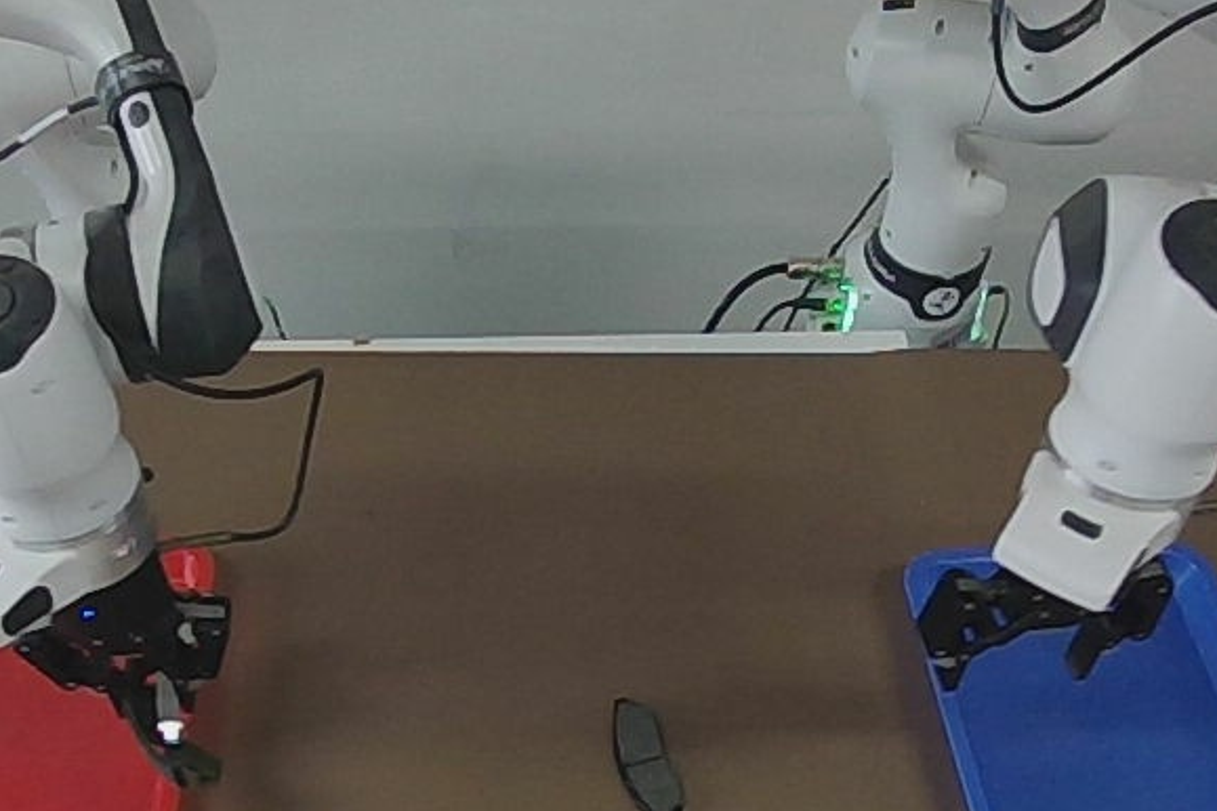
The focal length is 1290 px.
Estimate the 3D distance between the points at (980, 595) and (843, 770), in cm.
25.0
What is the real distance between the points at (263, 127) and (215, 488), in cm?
81.4
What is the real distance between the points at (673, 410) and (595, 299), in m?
0.87
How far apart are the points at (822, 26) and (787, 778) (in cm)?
109.6
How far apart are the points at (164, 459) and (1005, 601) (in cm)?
74.2
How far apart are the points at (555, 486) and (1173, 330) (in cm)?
61.2
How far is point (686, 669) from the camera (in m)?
1.04
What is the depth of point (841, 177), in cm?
184.1
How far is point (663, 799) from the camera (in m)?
0.96
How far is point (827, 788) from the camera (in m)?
0.98
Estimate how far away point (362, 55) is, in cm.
166.4
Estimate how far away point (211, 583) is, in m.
1.06
